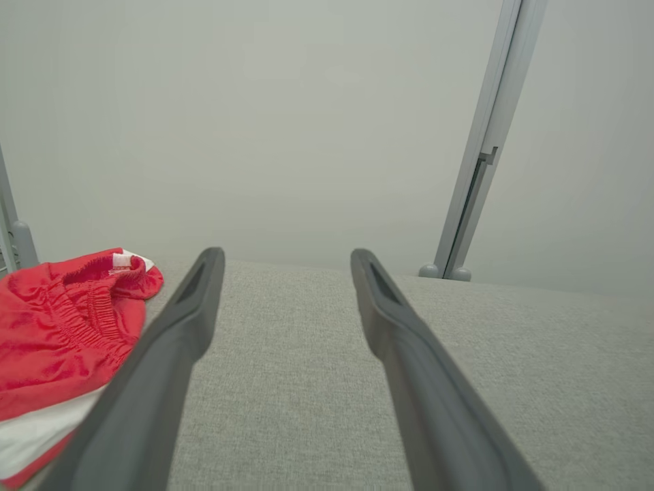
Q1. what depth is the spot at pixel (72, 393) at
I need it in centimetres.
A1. 18.8

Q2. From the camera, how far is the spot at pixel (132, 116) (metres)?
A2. 0.619

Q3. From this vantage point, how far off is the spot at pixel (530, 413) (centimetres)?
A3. 25.7

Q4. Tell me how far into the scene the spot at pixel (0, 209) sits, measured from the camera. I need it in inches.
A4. 30.0

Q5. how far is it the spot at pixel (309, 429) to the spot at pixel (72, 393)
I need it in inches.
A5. 5.9

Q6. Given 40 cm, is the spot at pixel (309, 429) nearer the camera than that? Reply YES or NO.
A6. YES

